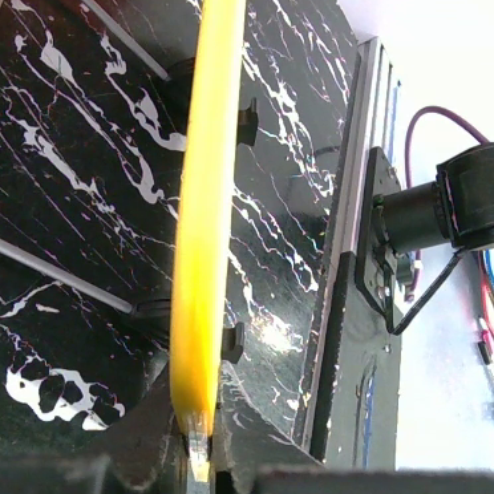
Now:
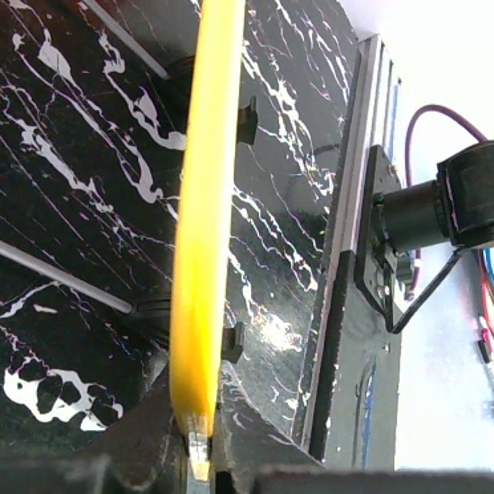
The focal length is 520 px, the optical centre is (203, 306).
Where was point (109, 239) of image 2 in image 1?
[111, 239]
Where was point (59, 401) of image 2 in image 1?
[61, 400]
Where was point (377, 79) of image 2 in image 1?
[377, 81]
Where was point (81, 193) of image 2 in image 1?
[83, 193]
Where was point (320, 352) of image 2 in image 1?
[321, 353]
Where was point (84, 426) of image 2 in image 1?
[86, 426]
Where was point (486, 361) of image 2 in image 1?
[486, 363]
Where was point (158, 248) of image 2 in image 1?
[159, 249]
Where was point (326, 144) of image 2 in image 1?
[326, 145]
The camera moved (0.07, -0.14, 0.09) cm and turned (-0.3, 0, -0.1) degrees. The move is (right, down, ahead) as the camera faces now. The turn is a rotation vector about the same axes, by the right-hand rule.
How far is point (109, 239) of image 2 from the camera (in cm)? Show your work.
In image 1: (111, 239)
Lens distortion: small
Without the rotation = (111, 239) rotated by (0.3, 0, 0.1) degrees = (111, 236)
Shift in y = 236 - 239 = -3 px, too small to triangulate
Depth by eye ≈ 25.7 cm
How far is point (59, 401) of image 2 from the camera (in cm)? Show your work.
In image 1: (61, 400)
Lens distortion: small
Without the rotation = (61, 400) rotated by (0.3, 0, 0.1) degrees = (61, 397)
Shift in y = 397 - 401 = -4 px, too small to triangulate
Depth by eye ≈ 21.9 cm
